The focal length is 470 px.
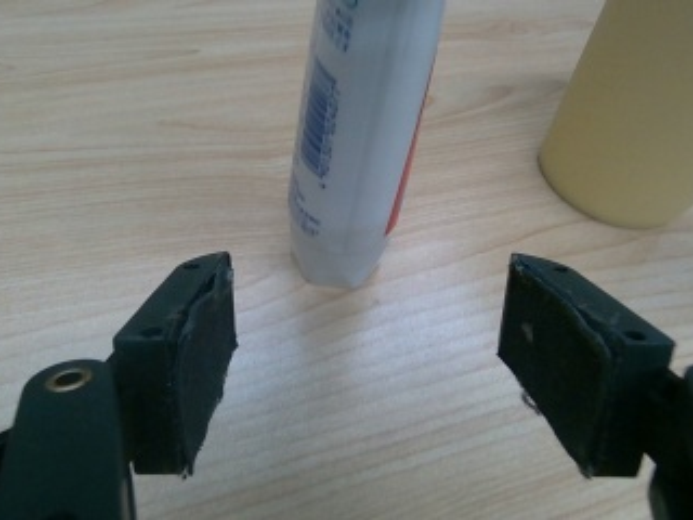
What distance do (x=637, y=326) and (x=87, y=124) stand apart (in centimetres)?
22.6

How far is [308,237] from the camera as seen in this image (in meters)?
0.16

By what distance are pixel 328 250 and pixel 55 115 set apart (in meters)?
0.15

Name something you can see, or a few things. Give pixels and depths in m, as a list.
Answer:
- tube [362,139]: 0.124 m

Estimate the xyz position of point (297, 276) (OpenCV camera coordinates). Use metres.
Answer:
(-0.019, 0.006, 0.180)

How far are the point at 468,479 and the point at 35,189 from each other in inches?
7.74

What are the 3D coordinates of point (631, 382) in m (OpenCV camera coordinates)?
(0.042, 0.018, 0.071)

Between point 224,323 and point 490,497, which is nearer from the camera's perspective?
point 224,323

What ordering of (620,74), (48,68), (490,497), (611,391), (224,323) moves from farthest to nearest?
(48,68) > (620,74) > (490,497) > (224,323) > (611,391)

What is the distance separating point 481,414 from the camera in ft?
0.52

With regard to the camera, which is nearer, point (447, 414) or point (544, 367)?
point (544, 367)

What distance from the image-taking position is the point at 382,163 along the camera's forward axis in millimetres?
131

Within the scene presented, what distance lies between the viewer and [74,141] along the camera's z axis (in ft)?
0.67

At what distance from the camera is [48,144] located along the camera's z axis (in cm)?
20.2

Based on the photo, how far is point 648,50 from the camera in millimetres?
162

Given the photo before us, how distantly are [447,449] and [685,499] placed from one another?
94 mm

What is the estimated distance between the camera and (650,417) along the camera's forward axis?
71 mm

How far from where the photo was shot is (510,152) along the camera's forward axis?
23.7cm
